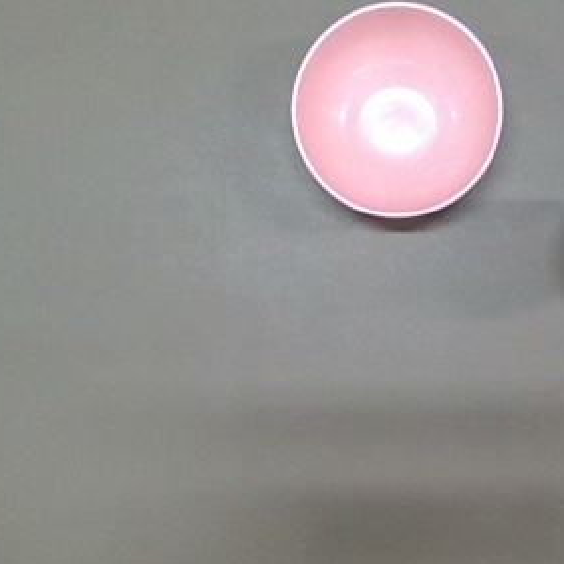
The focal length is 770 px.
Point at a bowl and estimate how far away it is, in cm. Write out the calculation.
Position in the image: (396, 90)
Edges: (398, 2), (398, 217)
Span in the image = 217 - 2 = 215 px
Actual span ≈ 13.7 cm
Distance = focal length · actual span / span in the image = 770 · 13.7 / 215 = 49.1 cm
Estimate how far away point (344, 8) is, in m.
0.54
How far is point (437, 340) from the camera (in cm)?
55.8
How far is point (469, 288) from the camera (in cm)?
55.5
